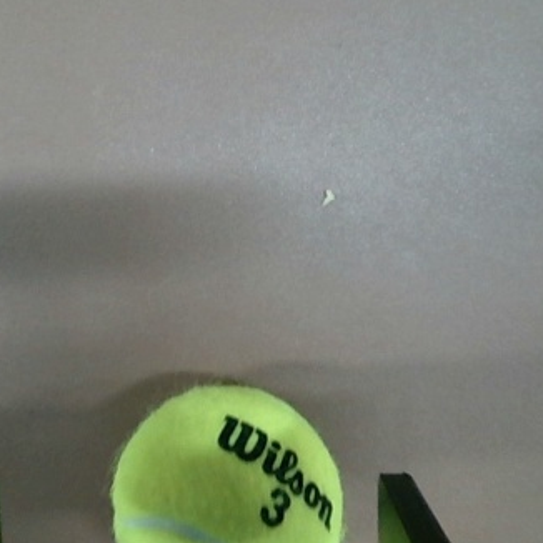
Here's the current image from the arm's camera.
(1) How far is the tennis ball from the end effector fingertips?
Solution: about 10mm
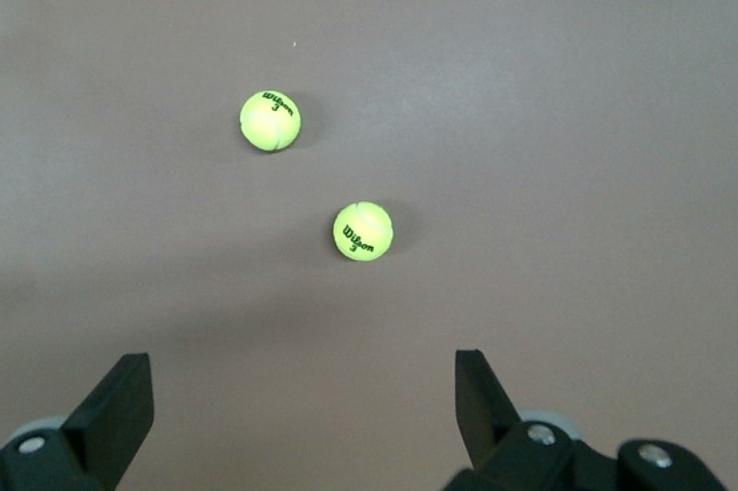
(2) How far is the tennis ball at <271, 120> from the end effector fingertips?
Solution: about 425mm
